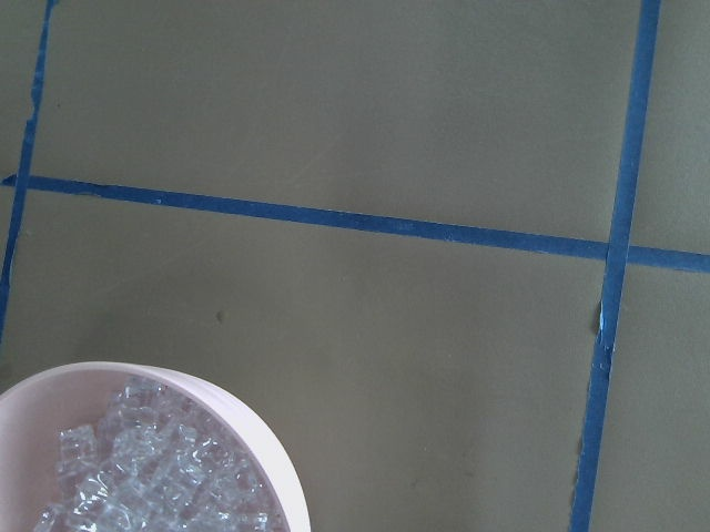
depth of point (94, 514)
approx. 29.1 cm
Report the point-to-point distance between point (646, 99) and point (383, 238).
approx. 16.9 cm
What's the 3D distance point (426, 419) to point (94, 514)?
approx. 19.8 cm
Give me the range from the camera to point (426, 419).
approx. 30.7 cm
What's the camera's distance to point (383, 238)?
approx. 31.8 cm
